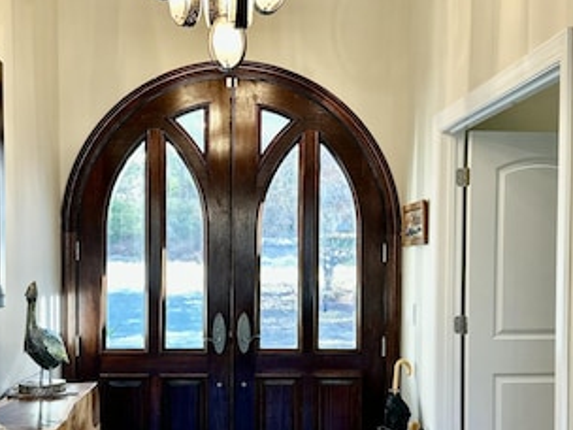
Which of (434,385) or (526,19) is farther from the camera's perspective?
(434,385)

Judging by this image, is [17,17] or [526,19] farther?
[17,17]

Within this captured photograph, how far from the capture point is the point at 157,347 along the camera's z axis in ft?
12.6

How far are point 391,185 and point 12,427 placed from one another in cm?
265

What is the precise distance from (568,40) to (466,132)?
125 cm

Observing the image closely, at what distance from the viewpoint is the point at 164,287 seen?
12.8 ft

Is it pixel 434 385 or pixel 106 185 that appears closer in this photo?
pixel 434 385

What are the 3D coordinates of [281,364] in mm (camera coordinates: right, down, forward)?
(-33, 935, 3908)

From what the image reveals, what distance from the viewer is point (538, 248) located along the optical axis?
3.37 m

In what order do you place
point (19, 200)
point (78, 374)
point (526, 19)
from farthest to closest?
point (78, 374)
point (19, 200)
point (526, 19)

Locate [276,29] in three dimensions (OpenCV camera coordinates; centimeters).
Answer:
(-7, -112, 407)

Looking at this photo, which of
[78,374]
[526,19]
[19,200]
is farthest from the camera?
[78,374]

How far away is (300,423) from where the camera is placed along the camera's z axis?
389 centimetres

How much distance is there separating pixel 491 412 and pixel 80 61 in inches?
121

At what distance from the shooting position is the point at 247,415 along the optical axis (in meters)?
3.86

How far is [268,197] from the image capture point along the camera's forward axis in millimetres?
3982

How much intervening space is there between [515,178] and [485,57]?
79cm

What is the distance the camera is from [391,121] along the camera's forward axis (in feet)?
13.4

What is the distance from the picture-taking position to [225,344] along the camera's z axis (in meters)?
3.87

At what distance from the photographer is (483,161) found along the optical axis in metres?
3.35

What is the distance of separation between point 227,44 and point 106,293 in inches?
73.5

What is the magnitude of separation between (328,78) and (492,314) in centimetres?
173

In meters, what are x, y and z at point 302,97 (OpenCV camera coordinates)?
(0.09, -0.71, 4.05)
